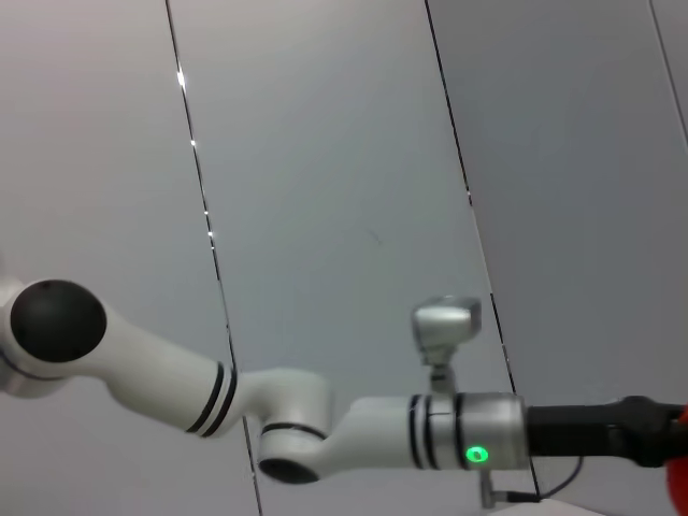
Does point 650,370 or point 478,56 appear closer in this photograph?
point 650,370

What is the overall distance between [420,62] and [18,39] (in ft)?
1.85

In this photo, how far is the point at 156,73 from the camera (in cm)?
87.9

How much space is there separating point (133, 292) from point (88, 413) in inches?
6.01

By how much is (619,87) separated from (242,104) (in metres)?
0.49

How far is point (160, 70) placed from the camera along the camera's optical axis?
2.893 ft

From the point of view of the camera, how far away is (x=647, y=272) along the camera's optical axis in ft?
2.37

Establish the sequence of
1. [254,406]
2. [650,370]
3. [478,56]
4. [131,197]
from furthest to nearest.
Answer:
[478,56] → [131,197] → [650,370] → [254,406]

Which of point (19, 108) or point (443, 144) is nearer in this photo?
point (19, 108)

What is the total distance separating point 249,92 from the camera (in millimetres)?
921

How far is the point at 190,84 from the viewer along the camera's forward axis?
0.89 m

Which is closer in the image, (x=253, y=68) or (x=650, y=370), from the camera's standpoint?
(x=650, y=370)

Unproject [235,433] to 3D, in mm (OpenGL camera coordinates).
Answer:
(-148, -224, -840)

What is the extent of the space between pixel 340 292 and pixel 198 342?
20.8cm

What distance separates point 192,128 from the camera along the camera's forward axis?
0.89 metres

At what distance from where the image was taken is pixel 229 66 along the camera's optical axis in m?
0.92

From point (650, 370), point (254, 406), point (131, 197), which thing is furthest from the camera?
point (131, 197)

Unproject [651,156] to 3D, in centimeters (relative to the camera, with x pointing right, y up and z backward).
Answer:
(31.6, 10.9, -69.1)

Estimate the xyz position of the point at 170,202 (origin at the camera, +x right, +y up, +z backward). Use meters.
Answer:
(-0.238, 0.075, -0.859)

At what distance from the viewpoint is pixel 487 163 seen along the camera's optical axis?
97.7 cm

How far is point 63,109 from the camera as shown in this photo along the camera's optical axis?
832 millimetres

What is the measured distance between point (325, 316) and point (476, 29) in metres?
0.47

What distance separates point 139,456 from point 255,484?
0.15m
